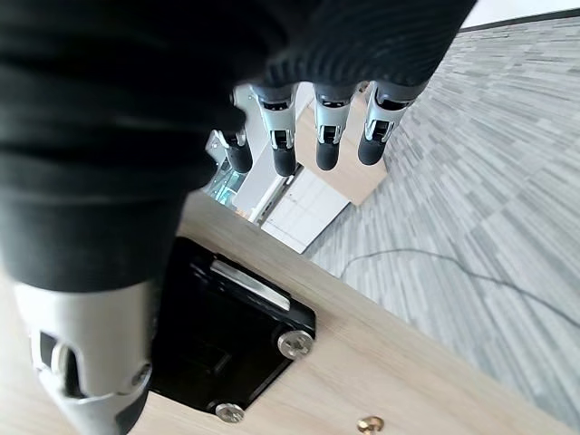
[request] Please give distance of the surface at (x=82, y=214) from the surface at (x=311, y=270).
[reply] 7.7 cm
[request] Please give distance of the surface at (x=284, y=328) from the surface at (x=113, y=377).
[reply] 5.4 cm
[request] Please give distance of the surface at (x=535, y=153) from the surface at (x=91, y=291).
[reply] 140.3 cm
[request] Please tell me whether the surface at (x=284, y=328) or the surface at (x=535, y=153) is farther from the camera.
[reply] the surface at (x=535, y=153)
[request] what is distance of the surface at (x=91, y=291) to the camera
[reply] 6.8 cm
